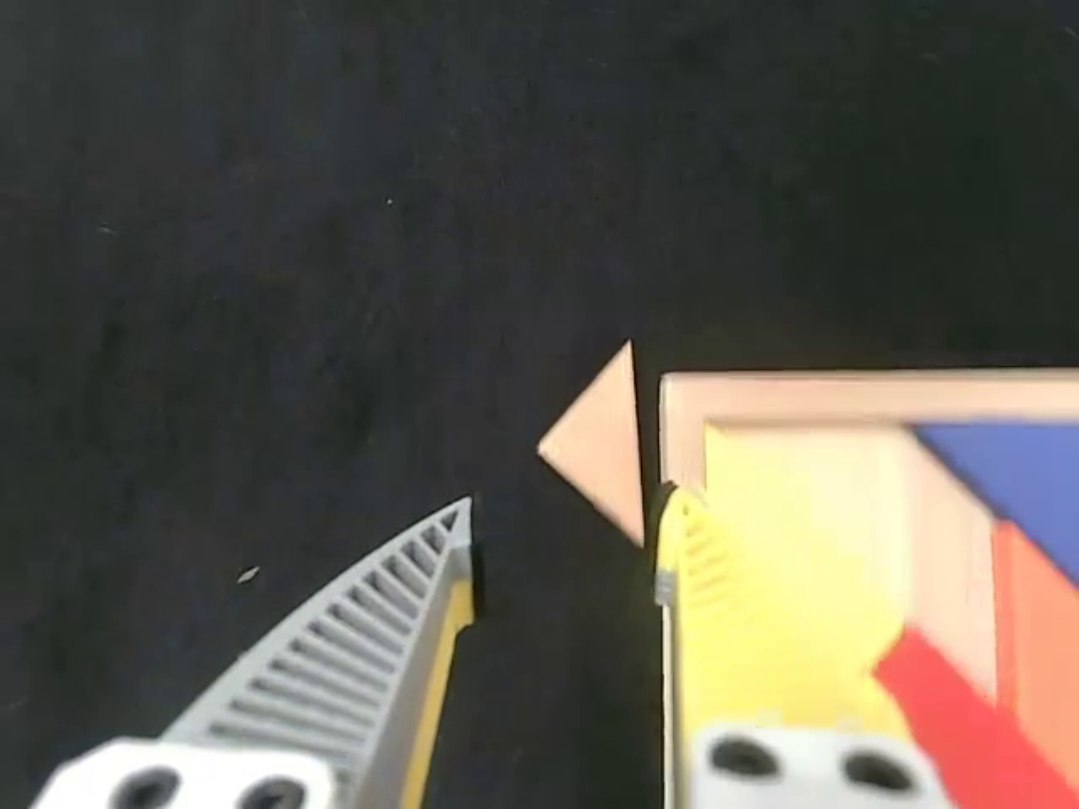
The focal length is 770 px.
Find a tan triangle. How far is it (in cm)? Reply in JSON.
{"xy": [599, 440], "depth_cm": 18.3}
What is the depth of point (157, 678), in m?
0.180
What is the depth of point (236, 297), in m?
0.185
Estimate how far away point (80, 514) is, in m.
0.181
